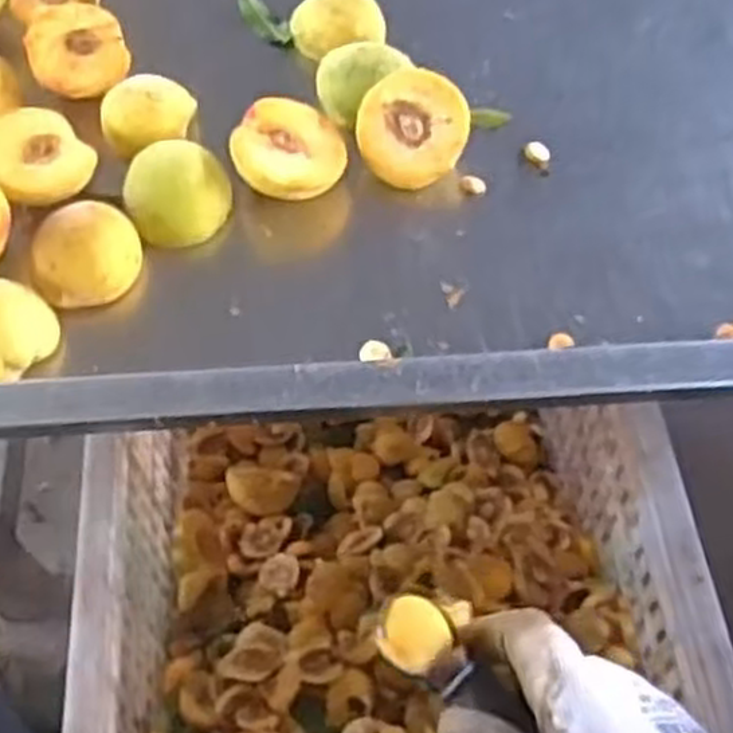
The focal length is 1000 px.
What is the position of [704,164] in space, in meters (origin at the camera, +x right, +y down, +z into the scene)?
(0.189, -0.113, 0.562)

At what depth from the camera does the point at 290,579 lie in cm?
74.3

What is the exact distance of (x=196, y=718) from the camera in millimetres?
647

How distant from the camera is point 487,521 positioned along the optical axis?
2.536 ft

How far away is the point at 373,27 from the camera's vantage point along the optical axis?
59.8cm

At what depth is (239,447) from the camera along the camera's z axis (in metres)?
0.877

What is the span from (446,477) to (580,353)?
0.395 metres

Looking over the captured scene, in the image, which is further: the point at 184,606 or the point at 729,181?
the point at 184,606

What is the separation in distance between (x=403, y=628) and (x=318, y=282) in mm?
191

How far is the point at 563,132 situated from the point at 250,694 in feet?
1.310

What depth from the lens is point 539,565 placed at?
70.9 centimetres

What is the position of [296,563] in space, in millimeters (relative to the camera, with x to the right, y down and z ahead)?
(-53, 144, 753)

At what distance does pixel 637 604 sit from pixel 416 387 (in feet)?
0.993

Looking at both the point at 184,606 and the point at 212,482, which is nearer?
the point at 184,606

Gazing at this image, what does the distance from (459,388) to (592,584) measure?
319 millimetres

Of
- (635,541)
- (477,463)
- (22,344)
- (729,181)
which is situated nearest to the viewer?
(22,344)

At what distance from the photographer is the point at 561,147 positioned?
1.863ft

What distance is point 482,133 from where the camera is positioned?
22.77 inches

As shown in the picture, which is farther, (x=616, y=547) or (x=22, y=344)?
(x=616, y=547)

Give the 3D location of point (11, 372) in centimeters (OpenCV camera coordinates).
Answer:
(-17.4, 0.3, 48.8)

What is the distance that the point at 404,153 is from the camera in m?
0.545

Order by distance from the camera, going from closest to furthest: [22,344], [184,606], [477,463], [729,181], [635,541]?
[22,344] → [729,181] → [635,541] → [184,606] → [477,463]

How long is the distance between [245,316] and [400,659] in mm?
195
